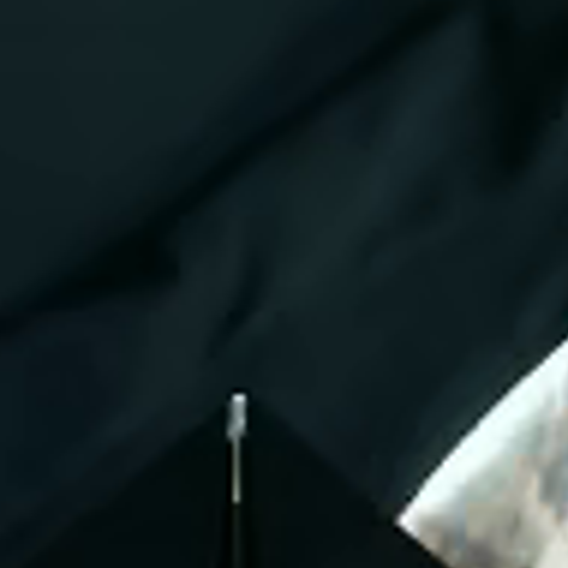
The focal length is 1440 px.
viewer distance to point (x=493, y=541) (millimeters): 467
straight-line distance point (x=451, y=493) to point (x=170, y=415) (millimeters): 135
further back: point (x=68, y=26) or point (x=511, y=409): point (x=511, y=409)
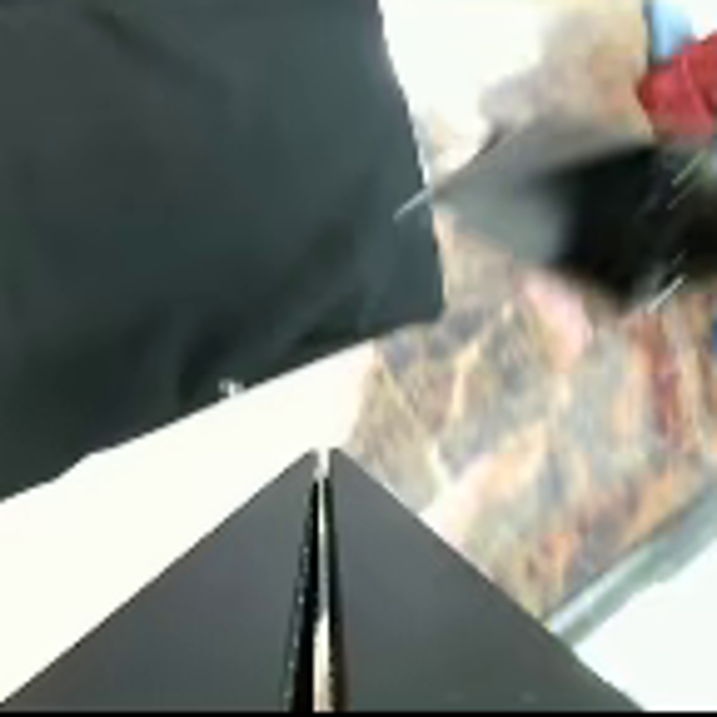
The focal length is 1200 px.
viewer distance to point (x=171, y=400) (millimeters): 527
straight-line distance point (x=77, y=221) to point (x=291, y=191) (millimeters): 126
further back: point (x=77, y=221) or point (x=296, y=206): point (x=296, y=206)
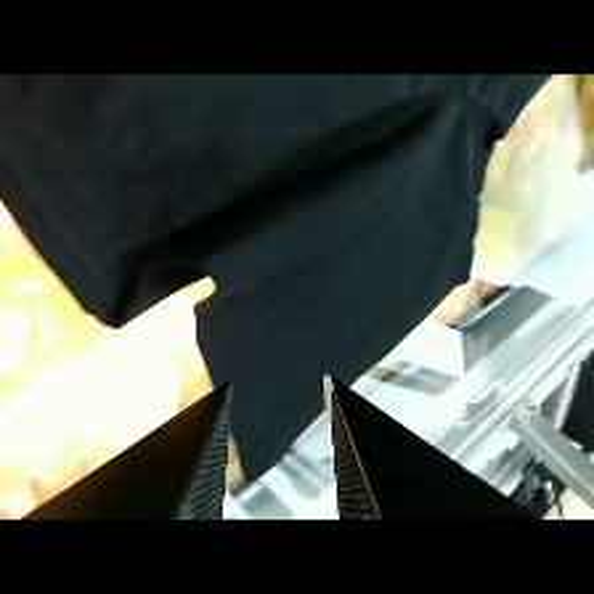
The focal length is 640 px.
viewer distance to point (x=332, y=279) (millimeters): 312
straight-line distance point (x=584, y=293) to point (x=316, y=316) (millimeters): 420
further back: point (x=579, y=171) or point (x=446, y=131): point (x=579, y=171)
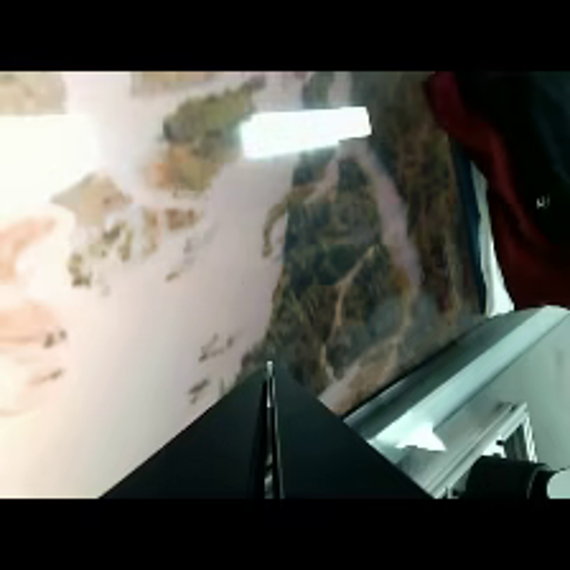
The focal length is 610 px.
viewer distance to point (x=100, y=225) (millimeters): 430
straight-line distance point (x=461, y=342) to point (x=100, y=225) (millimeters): 531
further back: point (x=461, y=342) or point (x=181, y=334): point (x=461, y=342)
